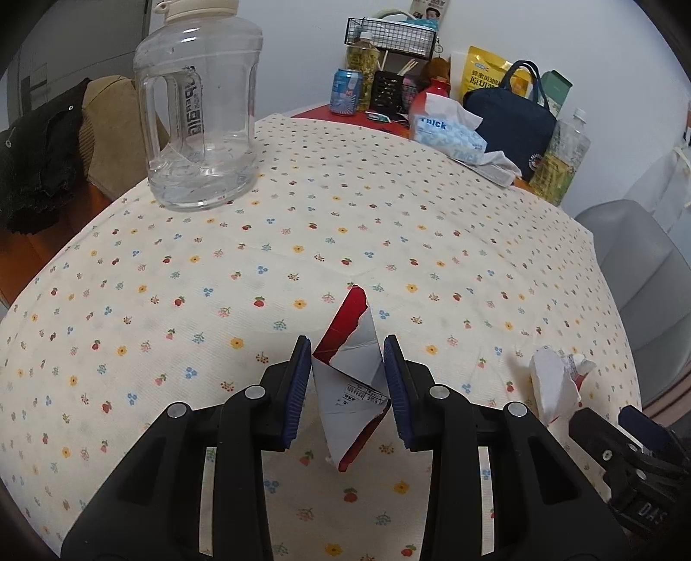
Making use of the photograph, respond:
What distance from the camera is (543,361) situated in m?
0.124

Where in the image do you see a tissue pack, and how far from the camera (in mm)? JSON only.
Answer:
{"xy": [449, 129], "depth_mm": 403}

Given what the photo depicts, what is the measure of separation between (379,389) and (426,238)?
0.166 metres

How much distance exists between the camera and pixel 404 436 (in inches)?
2.75

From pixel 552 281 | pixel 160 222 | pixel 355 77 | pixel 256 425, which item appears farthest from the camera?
pixel 355 77

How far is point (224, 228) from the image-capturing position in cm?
20.5

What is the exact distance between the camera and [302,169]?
295 millimetres

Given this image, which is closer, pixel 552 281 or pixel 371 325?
pixel 371 325

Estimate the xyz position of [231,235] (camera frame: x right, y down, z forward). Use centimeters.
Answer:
(-9.2, -3.3, 20.1)

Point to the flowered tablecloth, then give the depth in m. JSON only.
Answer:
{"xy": [302, 215], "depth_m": 0.231}

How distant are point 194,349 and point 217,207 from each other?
14.4 centimetres

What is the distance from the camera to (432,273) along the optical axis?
0.207 m

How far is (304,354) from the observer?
4.20 inches

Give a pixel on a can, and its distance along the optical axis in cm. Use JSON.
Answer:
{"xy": [345, 92], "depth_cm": 48.8}

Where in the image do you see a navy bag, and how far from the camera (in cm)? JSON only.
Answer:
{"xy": [509, 116], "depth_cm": 41.5}

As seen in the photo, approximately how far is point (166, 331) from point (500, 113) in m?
0.654

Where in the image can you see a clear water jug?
(198, 116)

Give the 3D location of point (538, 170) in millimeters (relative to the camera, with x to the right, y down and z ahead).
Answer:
(416, -228, 428)

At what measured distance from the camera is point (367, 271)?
0.646 feet

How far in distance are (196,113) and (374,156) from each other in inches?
10.29

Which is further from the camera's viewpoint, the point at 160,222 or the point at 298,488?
the point at 160,222

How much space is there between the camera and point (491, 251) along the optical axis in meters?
0.243
